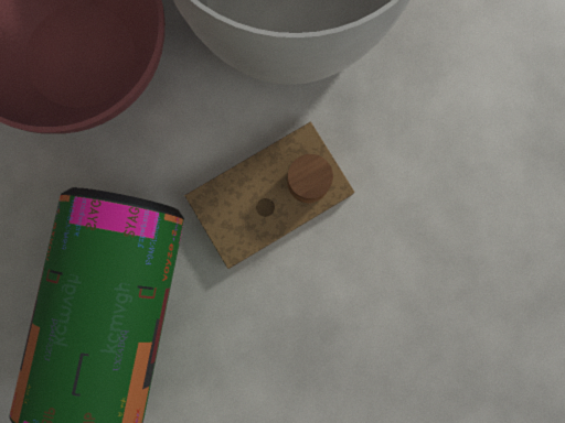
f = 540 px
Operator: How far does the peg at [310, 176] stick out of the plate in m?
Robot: 0.020 metres
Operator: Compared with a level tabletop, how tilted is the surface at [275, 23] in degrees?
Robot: 0 deg
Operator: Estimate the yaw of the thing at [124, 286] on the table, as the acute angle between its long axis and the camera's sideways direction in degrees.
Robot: 80 deg
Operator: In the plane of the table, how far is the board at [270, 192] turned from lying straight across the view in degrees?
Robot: 31 deg
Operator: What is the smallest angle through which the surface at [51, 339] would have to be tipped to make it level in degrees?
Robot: 20 deg
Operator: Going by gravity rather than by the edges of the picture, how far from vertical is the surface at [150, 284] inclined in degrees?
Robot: 35 deg
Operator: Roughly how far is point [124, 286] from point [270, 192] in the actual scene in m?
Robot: 0.103 metres
